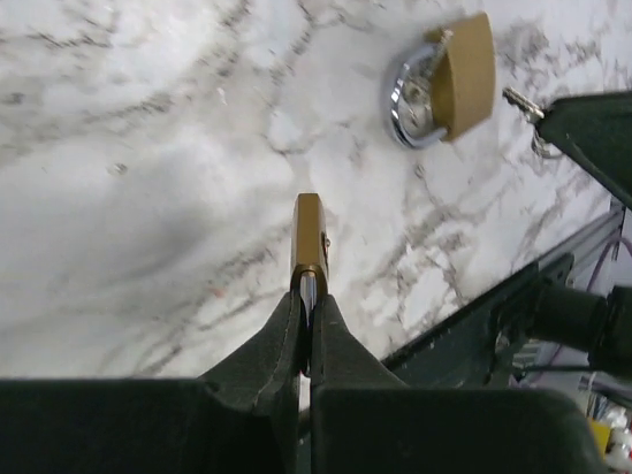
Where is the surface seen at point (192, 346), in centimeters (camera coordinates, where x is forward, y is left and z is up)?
(19.7, 5.4, -4.8)

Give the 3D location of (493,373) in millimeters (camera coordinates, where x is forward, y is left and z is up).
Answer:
(443, -178, -137)

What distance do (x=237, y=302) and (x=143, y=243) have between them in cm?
5.5

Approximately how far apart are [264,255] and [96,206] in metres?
0.08

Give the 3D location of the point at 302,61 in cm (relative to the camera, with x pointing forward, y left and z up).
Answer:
(20.6, 0.6, 7.9)

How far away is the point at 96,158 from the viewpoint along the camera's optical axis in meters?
0.15

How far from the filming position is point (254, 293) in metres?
0.22

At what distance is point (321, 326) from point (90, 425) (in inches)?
3.17

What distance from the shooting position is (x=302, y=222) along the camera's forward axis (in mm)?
148

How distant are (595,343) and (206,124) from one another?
411 millimetres

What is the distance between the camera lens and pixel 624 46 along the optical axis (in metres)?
0.53

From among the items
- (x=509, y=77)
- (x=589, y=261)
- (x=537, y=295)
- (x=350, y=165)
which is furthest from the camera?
(x=589, y=261)

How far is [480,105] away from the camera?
0.29 m

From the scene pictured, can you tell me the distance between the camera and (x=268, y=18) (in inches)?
7.46

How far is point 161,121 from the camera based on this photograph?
0.550ft

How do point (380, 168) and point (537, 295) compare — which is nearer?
point (380, 168)

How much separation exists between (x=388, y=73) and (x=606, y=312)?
0.33 meters

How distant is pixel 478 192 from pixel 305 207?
0.24 metres

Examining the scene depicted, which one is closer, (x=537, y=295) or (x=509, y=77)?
(x=509, y=77)

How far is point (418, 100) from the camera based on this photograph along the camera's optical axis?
26.8cm

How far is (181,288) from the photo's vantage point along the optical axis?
0.615ft

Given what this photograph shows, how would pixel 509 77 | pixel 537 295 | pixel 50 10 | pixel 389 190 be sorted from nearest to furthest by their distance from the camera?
pixel 50 10 → pixel 389 190 → pixel 509 77 → pixel 537 295

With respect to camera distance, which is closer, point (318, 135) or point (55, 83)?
point (55, 83)
